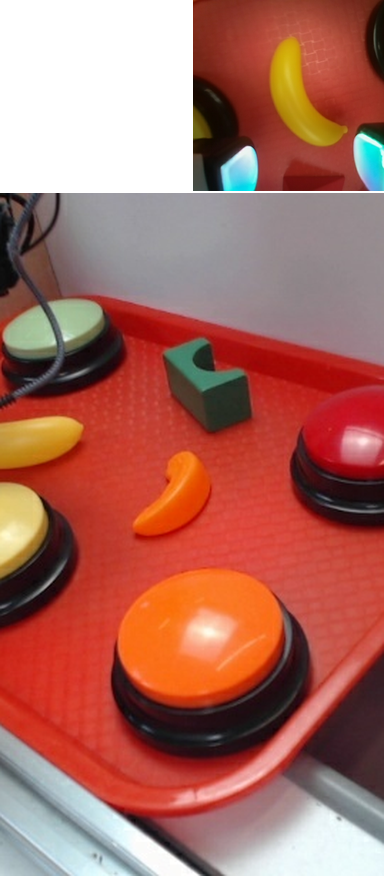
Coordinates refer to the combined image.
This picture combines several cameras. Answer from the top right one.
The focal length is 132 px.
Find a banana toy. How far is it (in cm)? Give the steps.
Location: (297, 98)
Endpoints: (274, 53), (327, 146)
Span in the image = sqrt((327 - 274)^2 + (146 - 53)^2) = 107 px
Physical span ≈ 8.1 cm
Distance = focal length * physical span / span in the image = 132 * 8.1 / 107 = 10.0 cm
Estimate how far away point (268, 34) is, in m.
0.104
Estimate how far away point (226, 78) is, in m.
0.105
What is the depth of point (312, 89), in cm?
11.5
